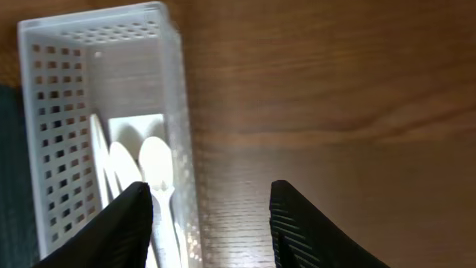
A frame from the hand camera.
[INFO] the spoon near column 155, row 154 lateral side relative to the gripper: left
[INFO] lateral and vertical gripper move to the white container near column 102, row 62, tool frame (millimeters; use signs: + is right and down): [-109, 46]
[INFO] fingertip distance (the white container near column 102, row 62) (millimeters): 275
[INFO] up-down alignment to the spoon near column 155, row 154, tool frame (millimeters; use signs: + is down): 126
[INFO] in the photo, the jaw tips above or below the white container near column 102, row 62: below
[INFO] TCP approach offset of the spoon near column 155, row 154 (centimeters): 20
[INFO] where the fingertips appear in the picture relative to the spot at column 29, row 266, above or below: above
